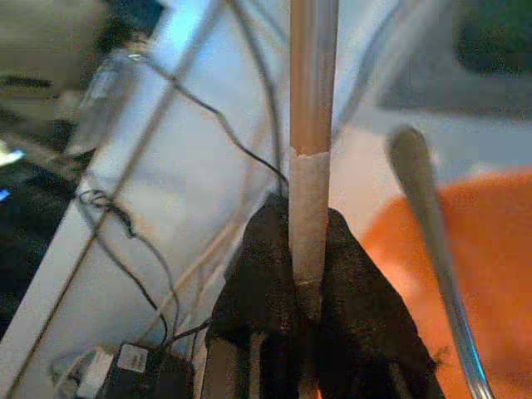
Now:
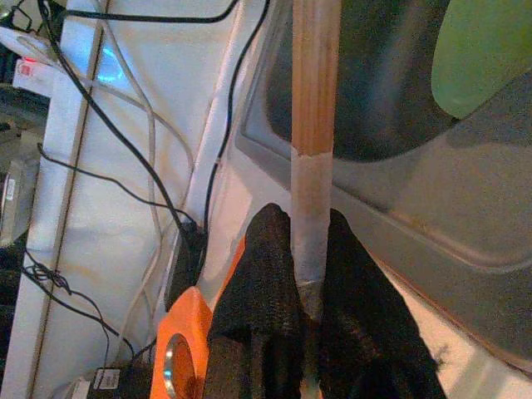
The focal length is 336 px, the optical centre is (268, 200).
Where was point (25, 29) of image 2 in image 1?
out of view
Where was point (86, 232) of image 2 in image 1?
[156, 174]
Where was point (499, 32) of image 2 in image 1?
out of view
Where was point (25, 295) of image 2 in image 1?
[65, 230]
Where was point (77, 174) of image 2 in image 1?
[175, 95]
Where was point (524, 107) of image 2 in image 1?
out of view
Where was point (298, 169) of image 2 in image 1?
moved
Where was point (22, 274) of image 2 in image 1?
[74, 201]
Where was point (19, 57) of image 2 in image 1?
out of view
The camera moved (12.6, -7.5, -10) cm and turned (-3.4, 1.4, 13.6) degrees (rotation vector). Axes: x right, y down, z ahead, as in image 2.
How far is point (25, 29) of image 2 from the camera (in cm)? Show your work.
In image 1: out of view, so can't triangulate
Estimated depth ≈ 48.4 cm
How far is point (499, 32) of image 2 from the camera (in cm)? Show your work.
In image 1: out of view, so can't triangulate
Estimated depth ≈ 29.7 cm
